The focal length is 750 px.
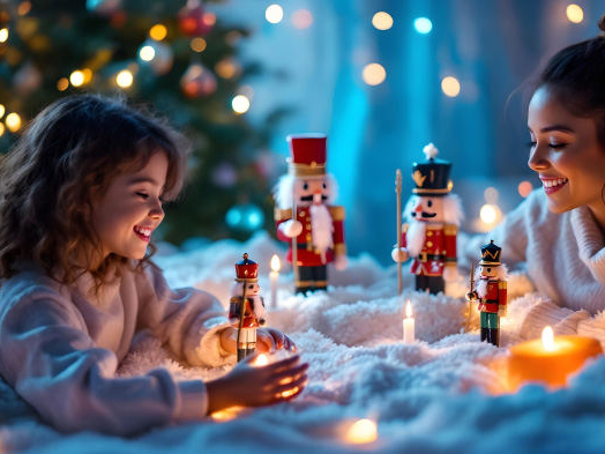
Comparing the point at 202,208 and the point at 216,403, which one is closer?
the point at 216,403

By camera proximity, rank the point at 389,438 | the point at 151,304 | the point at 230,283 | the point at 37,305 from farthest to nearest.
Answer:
the point at 230,283 > the point at 151,304 > the point at 37,305 > the point at 389,438

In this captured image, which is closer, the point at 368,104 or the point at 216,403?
the point at 216,403

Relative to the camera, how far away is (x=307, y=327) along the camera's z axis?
190cm

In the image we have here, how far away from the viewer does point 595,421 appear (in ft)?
3.38

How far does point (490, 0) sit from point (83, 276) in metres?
1.83

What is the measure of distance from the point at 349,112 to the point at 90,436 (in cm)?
201

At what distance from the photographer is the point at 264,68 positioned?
300cm

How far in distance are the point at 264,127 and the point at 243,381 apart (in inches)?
73.0

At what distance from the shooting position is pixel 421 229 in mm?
2014

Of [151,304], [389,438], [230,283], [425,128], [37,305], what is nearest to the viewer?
[389,438]

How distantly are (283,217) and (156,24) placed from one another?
112 cm

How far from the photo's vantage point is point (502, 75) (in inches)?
105

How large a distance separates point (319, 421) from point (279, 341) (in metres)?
0.43

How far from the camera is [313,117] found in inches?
118

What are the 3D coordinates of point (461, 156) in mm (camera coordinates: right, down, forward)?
(591, -262, 2790)

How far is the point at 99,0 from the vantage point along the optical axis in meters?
2.53

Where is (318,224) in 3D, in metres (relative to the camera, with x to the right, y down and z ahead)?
(0.04, -0.01, 2.06)

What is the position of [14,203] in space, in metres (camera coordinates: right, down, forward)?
(-0.56, -0.04, 1.49)

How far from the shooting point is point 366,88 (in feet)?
9.41

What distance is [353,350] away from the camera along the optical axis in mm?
1563

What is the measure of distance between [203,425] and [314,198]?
99 centimetres

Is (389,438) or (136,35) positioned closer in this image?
(389,438)
